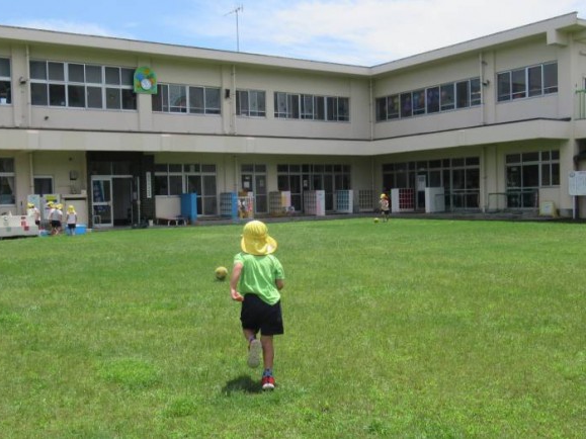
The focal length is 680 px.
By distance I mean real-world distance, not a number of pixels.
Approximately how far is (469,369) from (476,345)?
85 cm

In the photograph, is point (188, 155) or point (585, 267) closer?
point (585, 267)

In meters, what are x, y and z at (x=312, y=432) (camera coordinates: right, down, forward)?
(0.13, 1.45, 4.65)

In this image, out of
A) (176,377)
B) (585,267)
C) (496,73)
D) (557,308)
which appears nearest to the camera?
(176,377)

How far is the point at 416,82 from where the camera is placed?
35251mm

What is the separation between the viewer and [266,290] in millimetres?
5730

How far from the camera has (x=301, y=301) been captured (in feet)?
30.7

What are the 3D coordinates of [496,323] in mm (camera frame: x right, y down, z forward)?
(2292, 1171, 7839)

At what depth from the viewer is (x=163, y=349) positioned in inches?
271

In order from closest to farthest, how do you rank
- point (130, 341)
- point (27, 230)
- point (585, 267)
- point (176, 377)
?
point (176, 377)
point (130, 341)
point (585, 267)
point (27, 230)

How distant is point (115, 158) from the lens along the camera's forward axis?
29.2 m

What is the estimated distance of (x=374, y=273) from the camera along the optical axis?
39.4 feet

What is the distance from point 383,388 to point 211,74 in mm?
28709

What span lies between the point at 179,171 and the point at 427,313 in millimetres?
24678

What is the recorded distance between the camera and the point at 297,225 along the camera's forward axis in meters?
27.6

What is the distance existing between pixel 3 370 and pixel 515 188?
2721cm

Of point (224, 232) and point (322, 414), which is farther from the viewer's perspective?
point (224, 232)

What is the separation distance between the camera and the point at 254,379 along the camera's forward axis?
5.90m

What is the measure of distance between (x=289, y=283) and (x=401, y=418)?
244 inches

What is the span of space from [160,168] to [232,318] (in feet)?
78.3

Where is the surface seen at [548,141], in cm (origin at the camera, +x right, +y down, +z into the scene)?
(1038, -320, 2841)

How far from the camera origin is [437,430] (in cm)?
464

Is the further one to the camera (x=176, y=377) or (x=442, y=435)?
(x=176, y=377)
